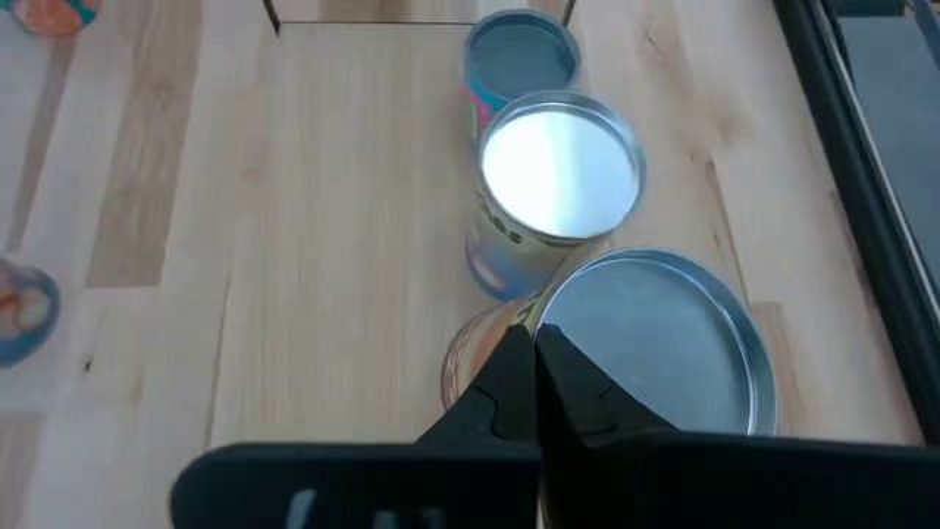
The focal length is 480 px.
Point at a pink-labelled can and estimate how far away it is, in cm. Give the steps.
Location: (27, 285)
Edges: (30, 268), (30, 354)
Size in the image = 354 - 268 = 86 px
Actual size ≈ 5.4 cm
Distance = focal length * actual size / size in the image = 480 * 5.4 / 86 = 30.1 cm
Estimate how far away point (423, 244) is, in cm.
32.6
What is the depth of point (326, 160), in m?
0.345
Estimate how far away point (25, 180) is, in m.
0.326
